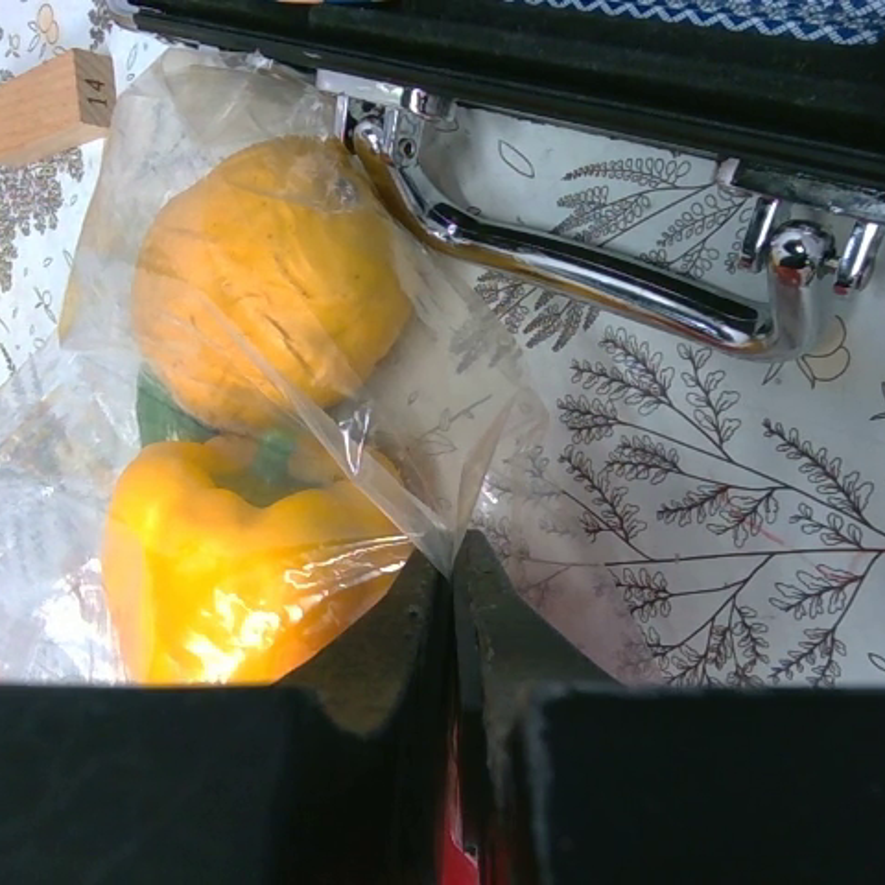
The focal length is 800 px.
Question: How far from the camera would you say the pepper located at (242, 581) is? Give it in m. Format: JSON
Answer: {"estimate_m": 0.154}

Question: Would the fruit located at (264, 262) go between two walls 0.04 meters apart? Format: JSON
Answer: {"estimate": false}

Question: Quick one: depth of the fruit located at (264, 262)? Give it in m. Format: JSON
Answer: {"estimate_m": 0.172}

